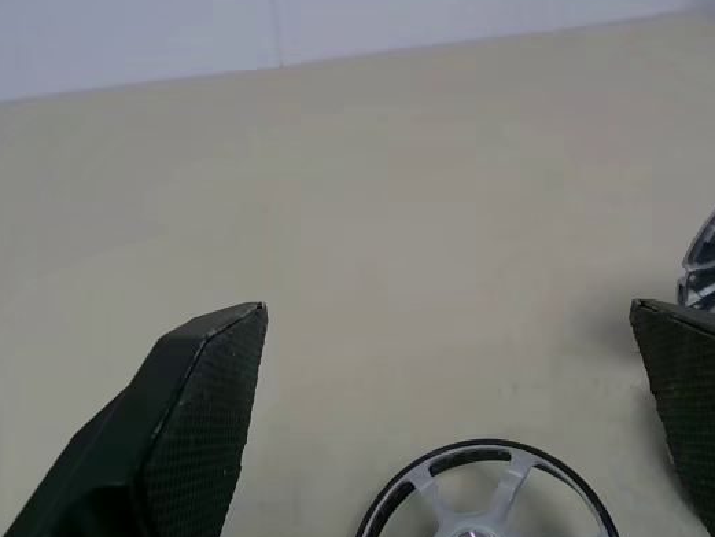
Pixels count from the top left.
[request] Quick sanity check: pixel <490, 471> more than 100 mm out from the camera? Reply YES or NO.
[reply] YES
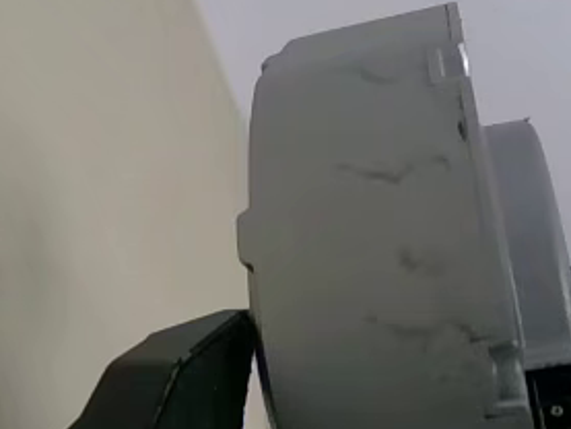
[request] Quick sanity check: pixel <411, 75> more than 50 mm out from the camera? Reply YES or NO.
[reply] YES
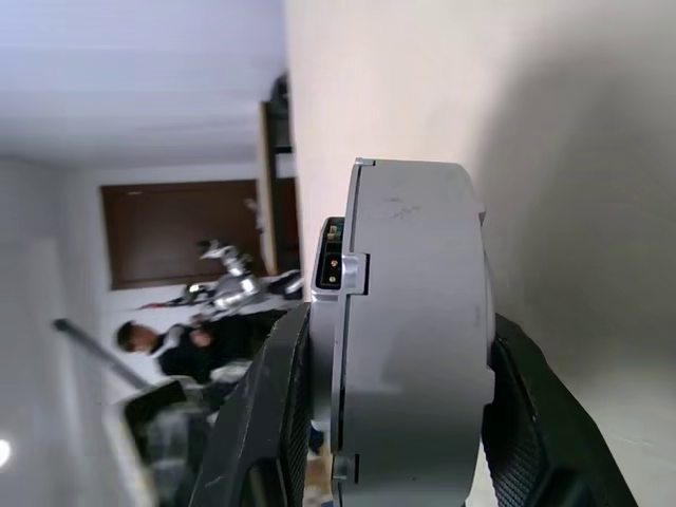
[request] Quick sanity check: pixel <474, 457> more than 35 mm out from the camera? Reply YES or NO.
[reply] YES
